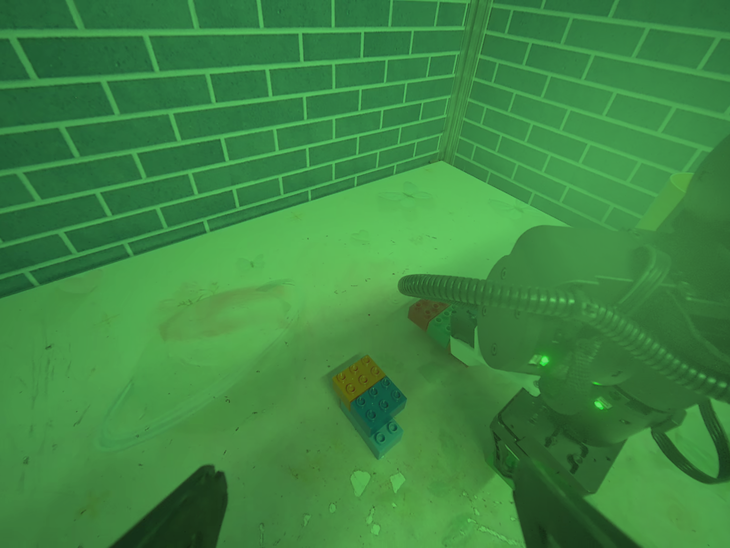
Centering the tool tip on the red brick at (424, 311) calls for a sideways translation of 70 mm right.
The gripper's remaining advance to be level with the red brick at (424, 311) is 270 mm.
